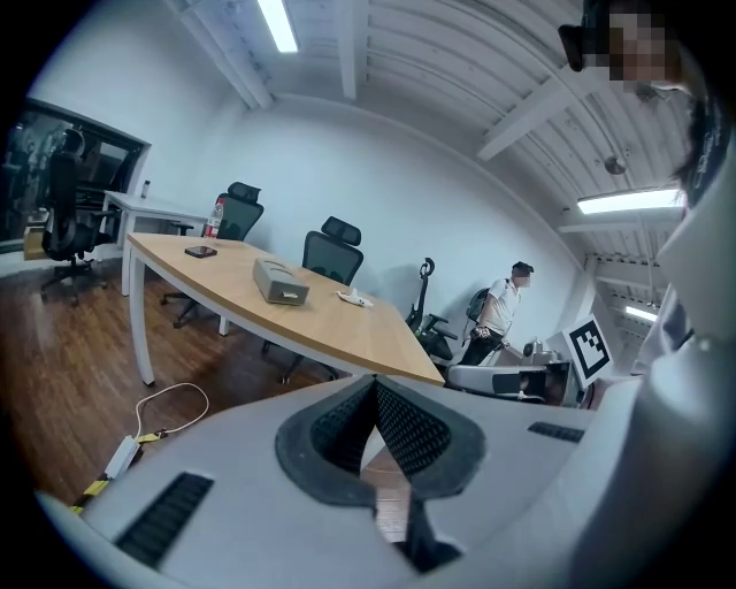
Depth estimate for pixel (488, 160), please. (in meters)
Roughly 1.58m.
Check whether the distance from the camera to the box at (278, 282) is below 0.8m.
yes
How far is the person at (501, 314) from me, looking through this camera? (in meters)
I'd estimate 1.49m.
